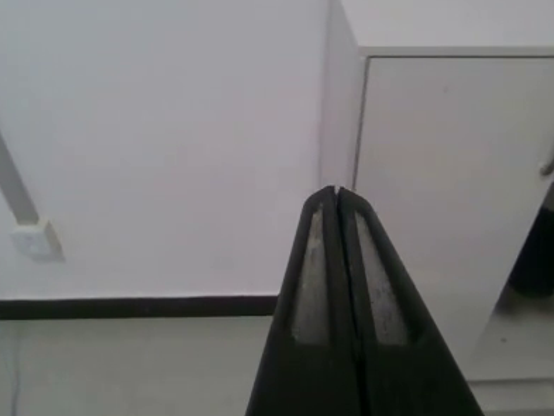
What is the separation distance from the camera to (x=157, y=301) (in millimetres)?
1043

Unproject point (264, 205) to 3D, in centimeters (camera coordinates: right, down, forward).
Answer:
(-2.4, -0.5, 87.8)

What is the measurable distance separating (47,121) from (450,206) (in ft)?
2.07

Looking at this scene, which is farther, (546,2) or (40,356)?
(40,356)

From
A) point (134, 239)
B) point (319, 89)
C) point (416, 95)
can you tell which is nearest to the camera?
point (416, 95)

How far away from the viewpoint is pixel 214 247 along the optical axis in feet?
3.12

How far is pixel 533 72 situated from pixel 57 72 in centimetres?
64.1

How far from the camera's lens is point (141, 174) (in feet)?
2.73

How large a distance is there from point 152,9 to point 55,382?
0.78 m

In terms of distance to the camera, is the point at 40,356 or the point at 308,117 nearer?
the point at 308,117

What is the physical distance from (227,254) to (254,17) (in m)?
0.48

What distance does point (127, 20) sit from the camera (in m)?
0.66

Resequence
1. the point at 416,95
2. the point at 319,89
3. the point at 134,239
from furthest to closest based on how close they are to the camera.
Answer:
1. the point at 134,239
2. the point at 319,89
3. the point at 416,95

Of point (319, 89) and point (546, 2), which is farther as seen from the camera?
point (319, 89)

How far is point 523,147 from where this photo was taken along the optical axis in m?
0.48

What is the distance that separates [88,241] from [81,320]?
25.5cm

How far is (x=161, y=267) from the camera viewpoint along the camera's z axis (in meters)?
0.99

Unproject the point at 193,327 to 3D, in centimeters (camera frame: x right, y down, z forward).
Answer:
(-19.0, 27.5, 105.9)

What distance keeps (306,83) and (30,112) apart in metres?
0.44

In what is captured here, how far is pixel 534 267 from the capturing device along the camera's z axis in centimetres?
72.6

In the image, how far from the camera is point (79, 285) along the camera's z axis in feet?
3.35

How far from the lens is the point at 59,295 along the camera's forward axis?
1.04 m

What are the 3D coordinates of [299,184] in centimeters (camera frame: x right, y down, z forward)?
(4.1, -4.3, 84.4)
